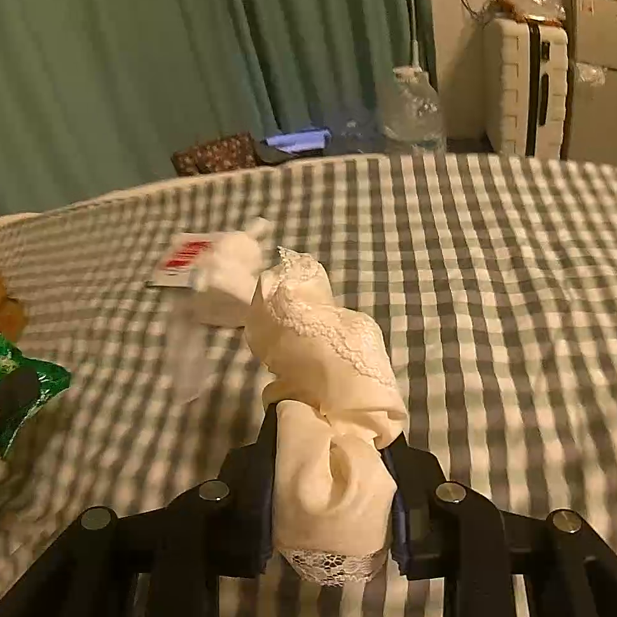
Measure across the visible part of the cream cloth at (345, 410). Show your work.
Real span ≈ 3.3 cm
Edge pixels: (278, 420), (403, 403)
Span in the image = √((403 − 278)² + (420 − 403)²) = 126 px
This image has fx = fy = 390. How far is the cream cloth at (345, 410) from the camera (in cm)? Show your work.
Distance from the camera = focal length × real span / span in the image = 390 × 3.3 / 126 = 10.2 cm
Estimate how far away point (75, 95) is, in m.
0.753
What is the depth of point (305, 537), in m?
0.075
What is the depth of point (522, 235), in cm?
24.5
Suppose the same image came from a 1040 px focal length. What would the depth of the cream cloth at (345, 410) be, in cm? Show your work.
Distance from the camera = focal length × real span / span in the image = 1040 × 3.3 / 126 = 27.2 cm
